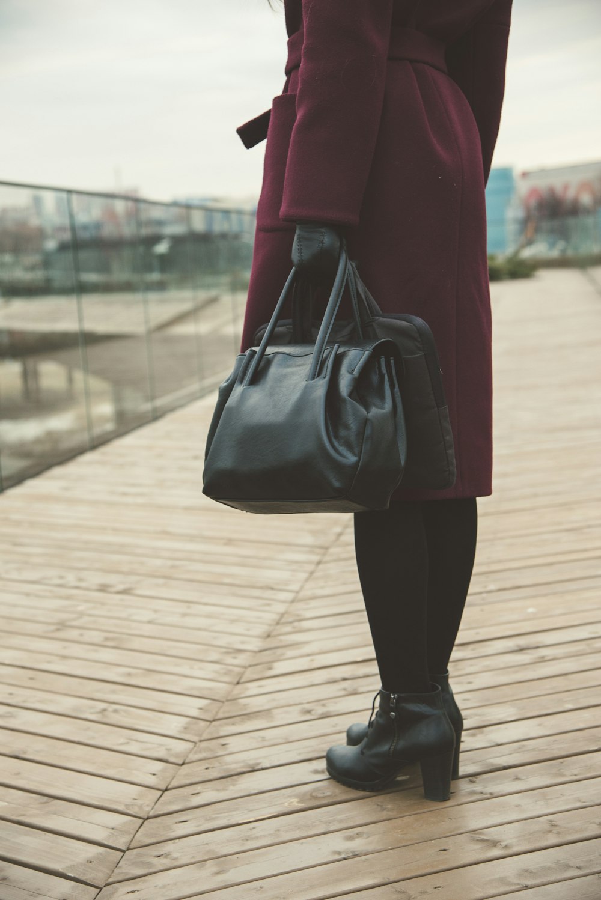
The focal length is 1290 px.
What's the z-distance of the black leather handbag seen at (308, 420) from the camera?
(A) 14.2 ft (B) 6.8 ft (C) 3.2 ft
B
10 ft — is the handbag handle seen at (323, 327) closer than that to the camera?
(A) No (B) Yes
B
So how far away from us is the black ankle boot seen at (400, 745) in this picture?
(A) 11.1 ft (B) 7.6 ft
B
